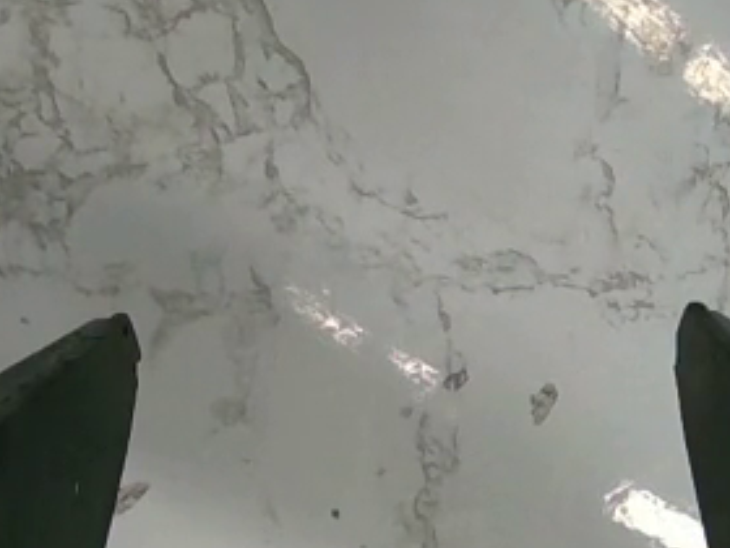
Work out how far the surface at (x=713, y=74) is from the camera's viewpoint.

24.4 centimetres

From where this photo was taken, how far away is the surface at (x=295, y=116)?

22.5 centimetres

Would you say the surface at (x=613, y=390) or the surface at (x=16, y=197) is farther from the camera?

the surface at (x=613, y=390)

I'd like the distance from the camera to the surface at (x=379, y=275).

24.1 centimetres

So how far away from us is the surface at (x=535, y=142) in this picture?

23.9 centimetres

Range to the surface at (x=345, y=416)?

25.0 centimetres

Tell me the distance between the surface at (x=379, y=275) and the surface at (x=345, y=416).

3.6 centimetres

